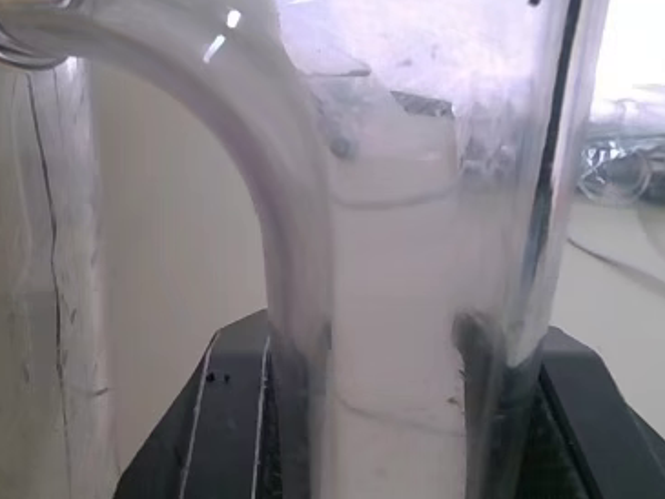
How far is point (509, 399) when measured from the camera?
70mm

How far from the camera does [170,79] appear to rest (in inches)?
2.71

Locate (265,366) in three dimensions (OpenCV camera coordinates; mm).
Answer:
(-7, 12, 70)

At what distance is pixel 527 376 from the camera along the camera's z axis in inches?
2.76

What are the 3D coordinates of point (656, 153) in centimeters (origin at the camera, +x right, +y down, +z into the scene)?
(20.3, -6.0, 47.8)

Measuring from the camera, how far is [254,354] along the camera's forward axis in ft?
0.233

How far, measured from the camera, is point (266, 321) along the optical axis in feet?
0.238

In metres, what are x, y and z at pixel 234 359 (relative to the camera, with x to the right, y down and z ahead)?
(-0.010, 0.011, 0.071)

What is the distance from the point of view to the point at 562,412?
68mm

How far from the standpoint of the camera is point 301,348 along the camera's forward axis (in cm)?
6.9

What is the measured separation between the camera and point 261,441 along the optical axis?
65mm

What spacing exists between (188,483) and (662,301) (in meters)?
0.418

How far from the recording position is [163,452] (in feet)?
0.208
